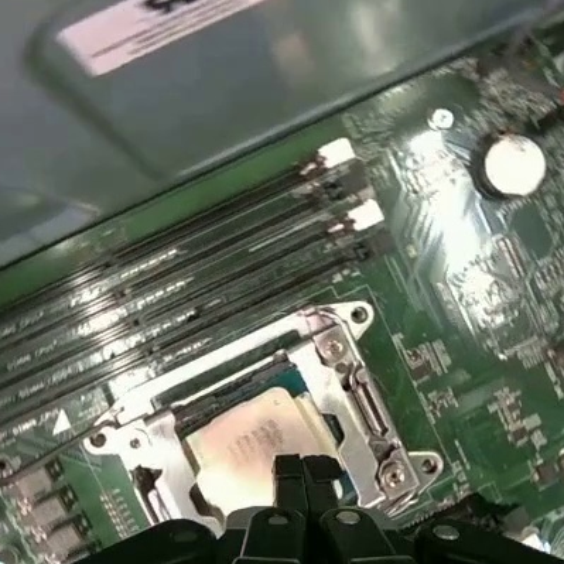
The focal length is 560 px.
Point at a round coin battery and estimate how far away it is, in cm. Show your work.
Position in the image: (512, 164)
Opposite edges: (470, 166), (547, 166)
Size in pixels = 547 - 470 = 77 px
Actual size ≈ 2.4 cm
Distance from the camera = focal length * actual size / size in pixels = 560 * 2.4 / 77 = 17.5 cm
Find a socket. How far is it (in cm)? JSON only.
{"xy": [245, 399], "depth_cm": 17.8}
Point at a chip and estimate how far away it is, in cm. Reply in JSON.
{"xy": [239, 447], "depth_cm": 17.6}
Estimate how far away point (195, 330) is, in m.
0.181
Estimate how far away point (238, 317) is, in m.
0.182
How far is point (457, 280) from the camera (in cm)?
18.6
